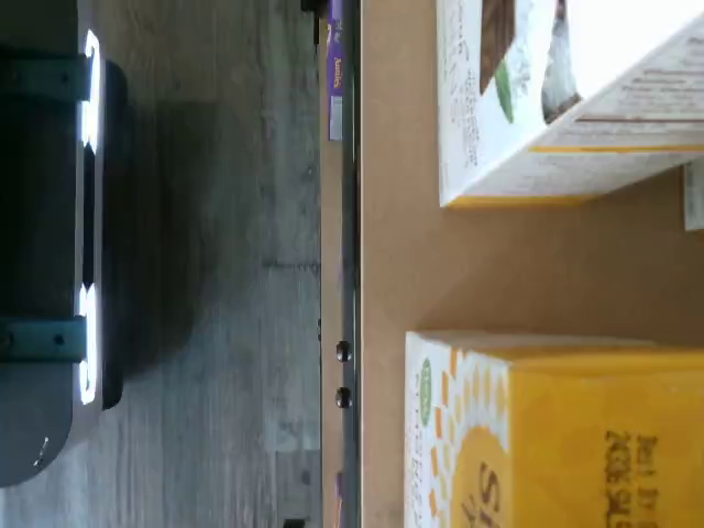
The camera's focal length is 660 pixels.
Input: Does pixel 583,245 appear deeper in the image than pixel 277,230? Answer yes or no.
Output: no
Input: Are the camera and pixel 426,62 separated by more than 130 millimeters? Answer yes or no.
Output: yes
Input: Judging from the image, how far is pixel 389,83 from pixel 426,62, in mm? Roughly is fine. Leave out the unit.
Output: 16
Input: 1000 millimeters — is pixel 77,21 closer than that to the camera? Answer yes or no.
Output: yes
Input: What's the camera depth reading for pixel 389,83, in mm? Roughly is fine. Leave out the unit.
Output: 250
